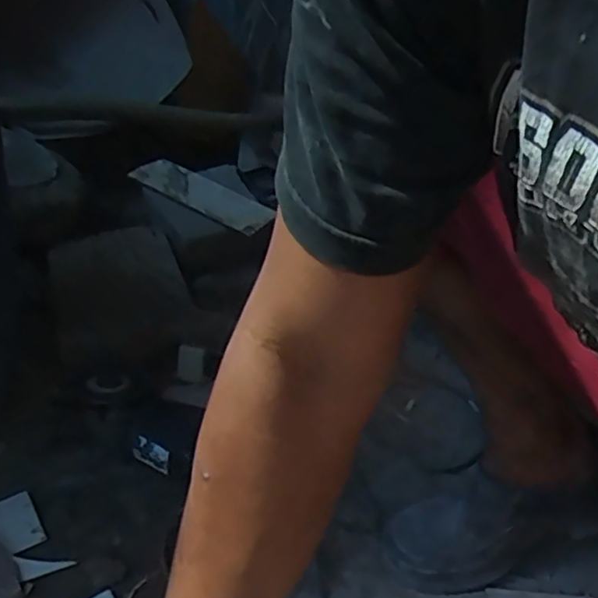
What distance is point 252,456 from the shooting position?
331 millimetres

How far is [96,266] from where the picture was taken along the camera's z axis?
3.272ft

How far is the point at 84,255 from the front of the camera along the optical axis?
1039 millimetres

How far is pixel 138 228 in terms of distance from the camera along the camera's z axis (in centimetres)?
113.7

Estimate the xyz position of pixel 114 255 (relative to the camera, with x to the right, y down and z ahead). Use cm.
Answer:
(-31.2, -7.2, 104.5)

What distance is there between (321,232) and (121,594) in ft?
1.74

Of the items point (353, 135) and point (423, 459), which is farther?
point (423, 459)

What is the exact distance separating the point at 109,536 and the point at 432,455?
1.358 ft

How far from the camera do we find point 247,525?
33.3 cm

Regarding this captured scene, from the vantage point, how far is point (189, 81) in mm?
1356

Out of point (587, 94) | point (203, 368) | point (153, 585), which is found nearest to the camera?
point (587, 94)

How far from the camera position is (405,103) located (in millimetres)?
243

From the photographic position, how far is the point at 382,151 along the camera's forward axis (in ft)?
0.84

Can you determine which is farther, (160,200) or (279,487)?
(160,200)

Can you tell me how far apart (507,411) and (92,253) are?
0.75 m

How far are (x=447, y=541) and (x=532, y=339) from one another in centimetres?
23.8

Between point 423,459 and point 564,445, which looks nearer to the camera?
point 564,445

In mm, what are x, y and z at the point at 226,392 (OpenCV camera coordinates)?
(-40, 52, 337)

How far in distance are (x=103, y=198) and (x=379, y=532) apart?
1.02 metres

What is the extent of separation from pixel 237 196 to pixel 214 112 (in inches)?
15.05

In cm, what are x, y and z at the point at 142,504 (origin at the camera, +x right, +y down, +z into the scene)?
(-18.9, 24.9, 73.5)

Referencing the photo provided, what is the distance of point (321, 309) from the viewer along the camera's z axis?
0.30m

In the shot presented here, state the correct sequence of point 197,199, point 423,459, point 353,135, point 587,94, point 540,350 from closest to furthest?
1. point 587,94
2. point 353,135
3. point 540,350
4. point 423,459
5. point 197,199
